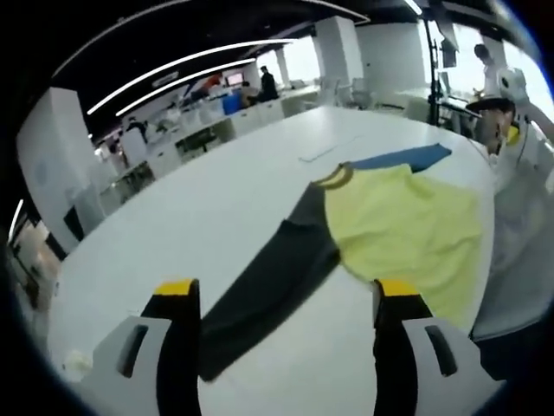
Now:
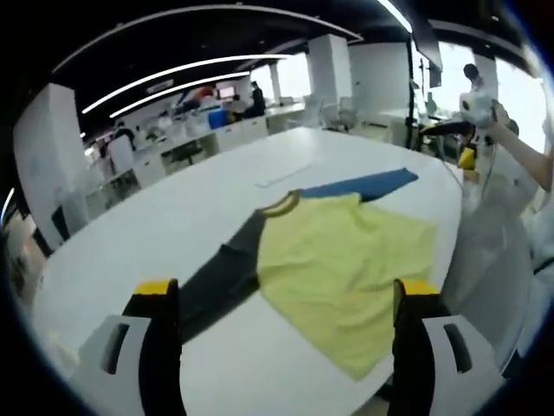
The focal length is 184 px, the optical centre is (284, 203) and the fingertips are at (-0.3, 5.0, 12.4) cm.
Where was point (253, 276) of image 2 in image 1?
[334, 249]
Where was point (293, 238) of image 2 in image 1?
[362, 208]
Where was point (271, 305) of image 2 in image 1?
[357, 276]
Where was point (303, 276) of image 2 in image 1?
[382, 245]
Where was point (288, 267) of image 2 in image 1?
[366, 236]
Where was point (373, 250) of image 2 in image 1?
[436, 215]
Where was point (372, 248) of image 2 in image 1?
[435, 214]
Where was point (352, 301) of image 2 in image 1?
[431, 264]
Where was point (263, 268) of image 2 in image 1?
[340, 240]
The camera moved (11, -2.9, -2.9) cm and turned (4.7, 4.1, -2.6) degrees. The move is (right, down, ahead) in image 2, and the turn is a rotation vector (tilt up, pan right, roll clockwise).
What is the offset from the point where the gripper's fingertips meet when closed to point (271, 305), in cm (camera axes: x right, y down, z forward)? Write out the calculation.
Match in image 1: (357, 276)
Lens distortion: too large to triangulate
Depth: about 26.8 cm
Right of the camera: about -2.2 cm
Down from the camera: about 16.6 cm
From the fingertips = (right, down, depth) - fingertips = (-2.2, 16.6, 26.8) - (-0.3, 5.0, 12.4) = (-1.9, 11.6, 14.4) cm
If I closed now, would that point be between the fingertips? no
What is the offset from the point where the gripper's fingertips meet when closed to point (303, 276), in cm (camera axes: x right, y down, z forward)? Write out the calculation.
Match in image 1: (382, 245)
Lens distortion: too large to triangulate
Depth: about 30.6 cm
Right of the camera: about 3.3 cm
Down from the camera: about 12.9 cm
From the fingertips = (right, down, depth) - fingertips = (3.3, 12.9, 30.6) - (-0.3, 5.0, 12.4) = (3.6, 7.9, 18.2) cm
If I closed now, would that point be between the fingertips? no
